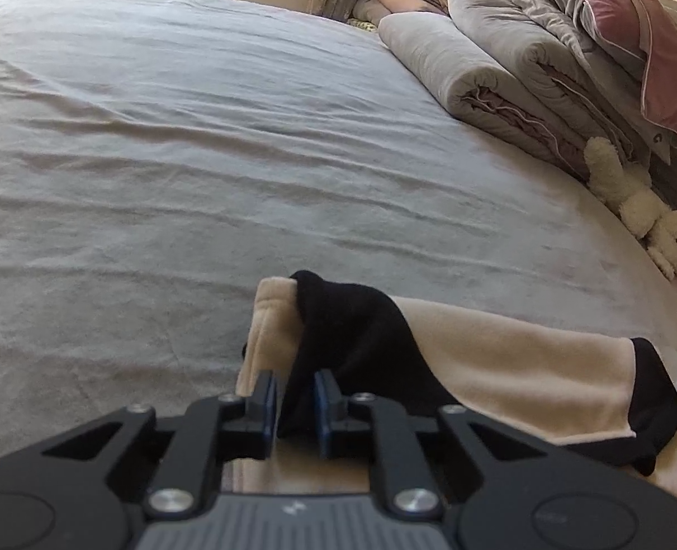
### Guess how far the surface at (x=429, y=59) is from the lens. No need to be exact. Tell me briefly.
I'd say 76 cm.

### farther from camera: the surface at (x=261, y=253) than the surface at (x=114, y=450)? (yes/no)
yes

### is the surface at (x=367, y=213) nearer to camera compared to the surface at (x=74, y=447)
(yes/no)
no

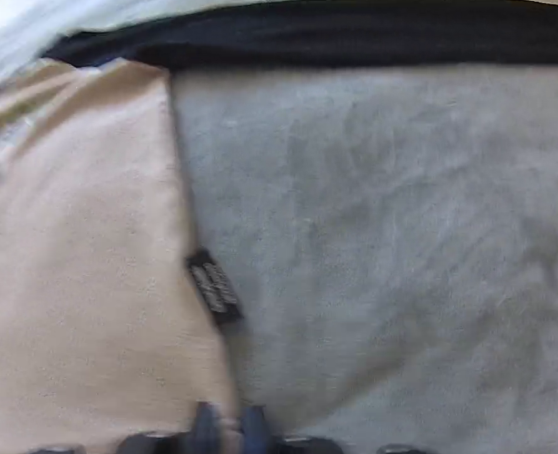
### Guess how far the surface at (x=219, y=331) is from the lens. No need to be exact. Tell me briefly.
I'd say 19 cm.

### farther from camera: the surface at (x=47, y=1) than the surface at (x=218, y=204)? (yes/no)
yes

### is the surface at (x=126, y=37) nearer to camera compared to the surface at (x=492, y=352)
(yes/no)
no

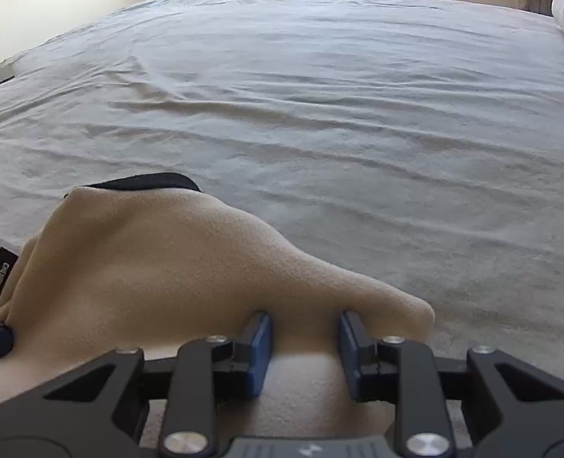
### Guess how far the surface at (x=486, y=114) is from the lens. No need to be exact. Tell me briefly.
I'd say 36 cm.

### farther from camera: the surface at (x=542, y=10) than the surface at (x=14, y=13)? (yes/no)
yes

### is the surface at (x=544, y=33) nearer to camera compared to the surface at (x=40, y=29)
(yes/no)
yes

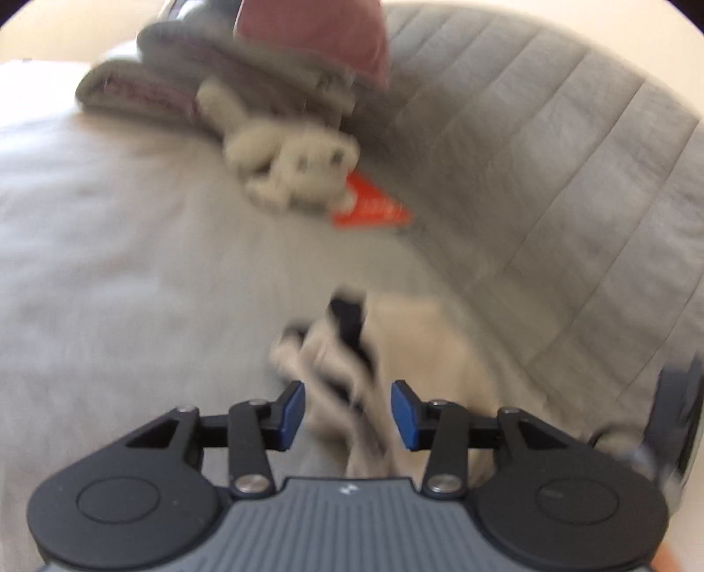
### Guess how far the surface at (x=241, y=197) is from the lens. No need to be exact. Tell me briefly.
I'd say 39 cm.

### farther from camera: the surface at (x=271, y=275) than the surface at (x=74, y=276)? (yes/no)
yes

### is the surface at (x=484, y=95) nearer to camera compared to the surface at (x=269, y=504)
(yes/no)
no

